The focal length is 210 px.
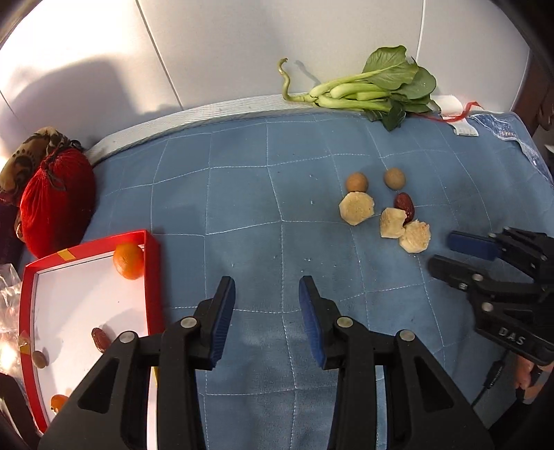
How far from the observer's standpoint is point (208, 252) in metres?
0.181

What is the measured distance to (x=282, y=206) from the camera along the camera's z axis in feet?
0.631

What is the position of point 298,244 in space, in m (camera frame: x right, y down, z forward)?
(0.027, 0.014, 0.176)

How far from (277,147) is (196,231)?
0.124 m

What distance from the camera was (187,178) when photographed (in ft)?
0.717

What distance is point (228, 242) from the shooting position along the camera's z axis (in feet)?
0.598

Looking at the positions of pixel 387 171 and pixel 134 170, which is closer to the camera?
pixel 387 171

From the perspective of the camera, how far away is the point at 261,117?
0.254 meters

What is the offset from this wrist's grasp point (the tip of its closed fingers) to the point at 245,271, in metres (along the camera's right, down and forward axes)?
(-0.017, 0.001, 0.040)

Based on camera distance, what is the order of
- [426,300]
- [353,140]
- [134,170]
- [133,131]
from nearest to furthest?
[426,300] < [353,140] < [134,170] < [133,131]

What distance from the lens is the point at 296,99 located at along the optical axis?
257 millimetres

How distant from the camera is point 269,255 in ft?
0.572

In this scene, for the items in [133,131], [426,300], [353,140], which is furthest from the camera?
[133,131]

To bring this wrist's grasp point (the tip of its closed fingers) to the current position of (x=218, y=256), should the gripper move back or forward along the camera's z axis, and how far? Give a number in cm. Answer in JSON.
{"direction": "forward", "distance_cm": 4.8}

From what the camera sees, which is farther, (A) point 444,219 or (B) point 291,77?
(B) point 291,77

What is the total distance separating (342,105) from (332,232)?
18.4cm

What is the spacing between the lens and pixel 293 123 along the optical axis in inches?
9.52

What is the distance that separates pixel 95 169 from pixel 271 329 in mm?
354

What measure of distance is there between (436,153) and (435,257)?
0.152 meters

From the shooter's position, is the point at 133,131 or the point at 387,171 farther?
the point at 133,131

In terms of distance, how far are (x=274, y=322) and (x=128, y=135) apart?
34.6 cm

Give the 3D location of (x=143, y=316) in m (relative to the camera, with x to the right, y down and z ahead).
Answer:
(-0.109, 0.080, 0.156)

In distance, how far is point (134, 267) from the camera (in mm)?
160

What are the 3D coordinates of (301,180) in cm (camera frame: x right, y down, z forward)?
(3.4, -4.5, 20.2)

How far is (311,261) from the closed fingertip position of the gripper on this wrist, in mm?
54

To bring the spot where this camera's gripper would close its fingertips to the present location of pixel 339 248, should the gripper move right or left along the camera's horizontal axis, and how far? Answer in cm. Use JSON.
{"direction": "right", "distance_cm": 6.2}
